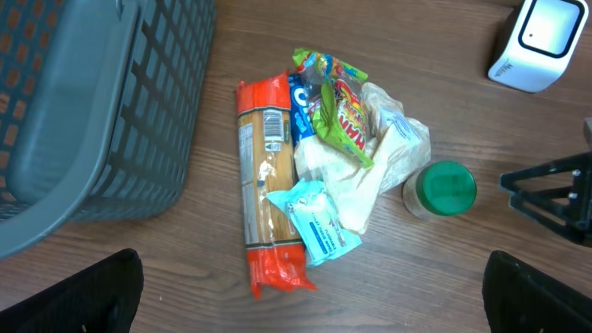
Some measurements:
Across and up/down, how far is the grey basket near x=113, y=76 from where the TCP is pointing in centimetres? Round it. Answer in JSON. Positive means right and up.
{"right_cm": -12, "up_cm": 3}

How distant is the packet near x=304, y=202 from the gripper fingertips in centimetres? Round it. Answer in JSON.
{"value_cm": 30}

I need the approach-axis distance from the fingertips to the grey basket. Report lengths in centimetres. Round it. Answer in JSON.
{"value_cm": 13}

